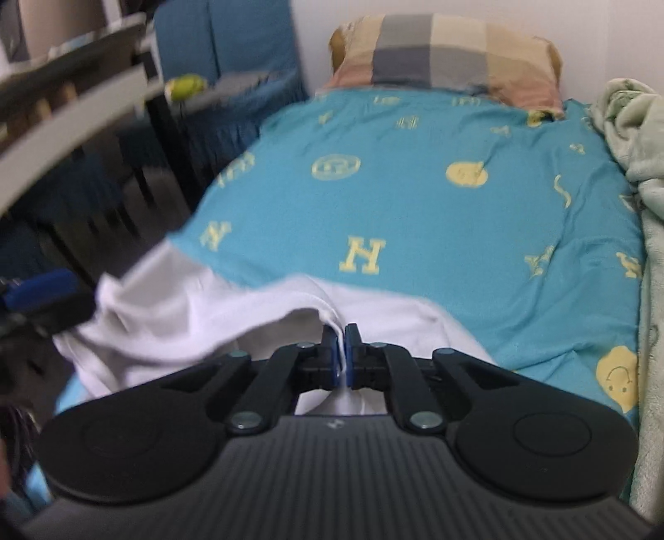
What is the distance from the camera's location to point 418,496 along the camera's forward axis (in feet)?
0.127

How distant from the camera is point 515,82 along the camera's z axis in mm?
665

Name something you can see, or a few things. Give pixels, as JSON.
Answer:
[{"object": "white garment", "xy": [186, 316]}]

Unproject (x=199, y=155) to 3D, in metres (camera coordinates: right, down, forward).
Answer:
(-0.532, -0.402, 1.051)

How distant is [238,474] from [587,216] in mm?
525

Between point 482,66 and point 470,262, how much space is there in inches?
28.79

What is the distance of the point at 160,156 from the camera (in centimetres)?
106.2

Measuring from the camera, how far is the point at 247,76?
103.7 cm

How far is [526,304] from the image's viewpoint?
0.266m

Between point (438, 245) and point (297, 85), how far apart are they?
1.081 metres

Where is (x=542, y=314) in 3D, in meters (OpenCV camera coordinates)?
(0.203, 0.054, 0.256)

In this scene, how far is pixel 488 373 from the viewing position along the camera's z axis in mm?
76

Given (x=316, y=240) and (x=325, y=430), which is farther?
(x=316, y=240)

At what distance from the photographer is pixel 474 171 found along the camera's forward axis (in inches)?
17.36

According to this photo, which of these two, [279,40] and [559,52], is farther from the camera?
[279,40]

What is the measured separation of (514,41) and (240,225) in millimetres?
1001

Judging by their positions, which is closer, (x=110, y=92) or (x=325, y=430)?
(x=325, y=430)

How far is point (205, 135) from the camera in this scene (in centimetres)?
98.8
